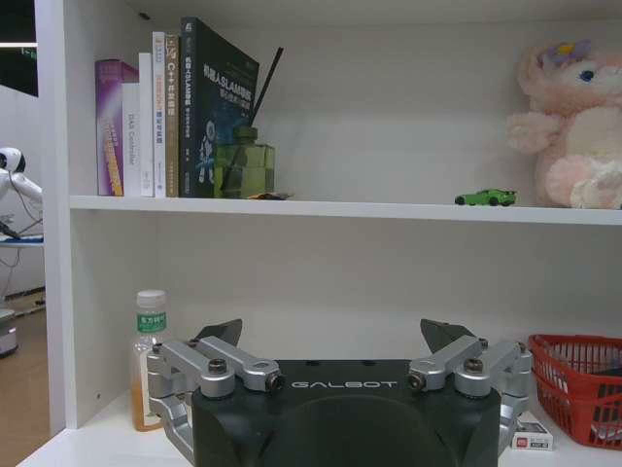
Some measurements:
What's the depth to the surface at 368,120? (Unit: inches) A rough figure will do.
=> Around 28 in
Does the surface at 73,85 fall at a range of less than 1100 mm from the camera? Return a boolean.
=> True
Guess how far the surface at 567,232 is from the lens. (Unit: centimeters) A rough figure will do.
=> Around 68 cm
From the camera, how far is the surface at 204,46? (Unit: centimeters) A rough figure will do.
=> Around 56 cm
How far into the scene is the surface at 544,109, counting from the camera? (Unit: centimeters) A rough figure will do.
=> Around 60 cm
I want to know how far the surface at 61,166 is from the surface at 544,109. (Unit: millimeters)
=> Around 728 mm
